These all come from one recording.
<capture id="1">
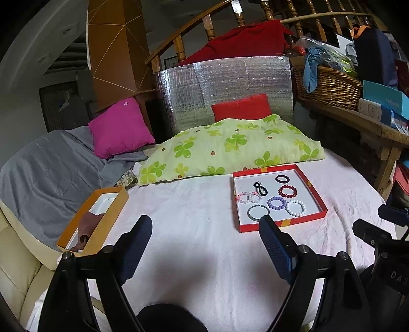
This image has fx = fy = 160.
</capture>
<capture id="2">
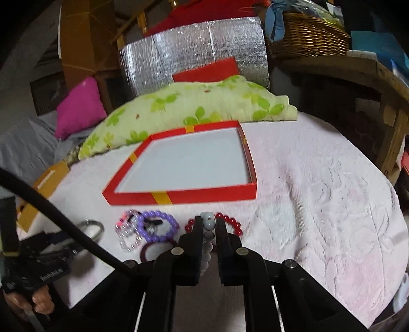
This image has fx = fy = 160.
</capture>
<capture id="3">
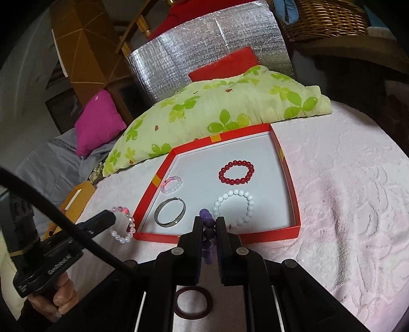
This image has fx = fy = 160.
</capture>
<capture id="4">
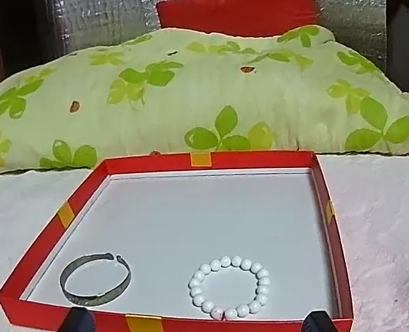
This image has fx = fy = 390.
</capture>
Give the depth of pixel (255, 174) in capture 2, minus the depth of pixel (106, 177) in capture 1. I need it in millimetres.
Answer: -470 millimeters
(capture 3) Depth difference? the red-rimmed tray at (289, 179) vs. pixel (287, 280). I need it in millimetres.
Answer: approximately 146 millimeters
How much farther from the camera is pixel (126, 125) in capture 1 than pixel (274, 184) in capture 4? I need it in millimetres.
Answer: 380 millimeters
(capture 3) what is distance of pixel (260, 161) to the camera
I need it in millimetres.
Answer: approximately 281 millimeters
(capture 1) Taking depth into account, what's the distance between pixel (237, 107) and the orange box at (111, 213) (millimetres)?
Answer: approximately 986 millimeters
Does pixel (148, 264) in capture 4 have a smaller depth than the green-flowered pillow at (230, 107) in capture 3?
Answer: yes
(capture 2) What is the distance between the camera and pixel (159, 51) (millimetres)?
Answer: approximately 752 millimeters
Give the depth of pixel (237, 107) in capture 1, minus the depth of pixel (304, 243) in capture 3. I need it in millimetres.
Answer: 862 millimeters
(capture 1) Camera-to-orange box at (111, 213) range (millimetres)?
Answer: approximately 506 millimeters
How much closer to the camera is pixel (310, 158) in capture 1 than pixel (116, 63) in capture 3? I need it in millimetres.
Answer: 170 millimeters
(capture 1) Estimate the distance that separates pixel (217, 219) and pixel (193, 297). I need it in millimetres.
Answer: approximately 235 millimeters
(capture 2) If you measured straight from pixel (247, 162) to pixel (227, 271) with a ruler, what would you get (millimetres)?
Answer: approximately 239 millimeters
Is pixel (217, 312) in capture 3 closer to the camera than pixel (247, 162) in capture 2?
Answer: yes
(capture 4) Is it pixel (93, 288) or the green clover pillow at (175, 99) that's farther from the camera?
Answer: the green clover pillow at (175, 99)
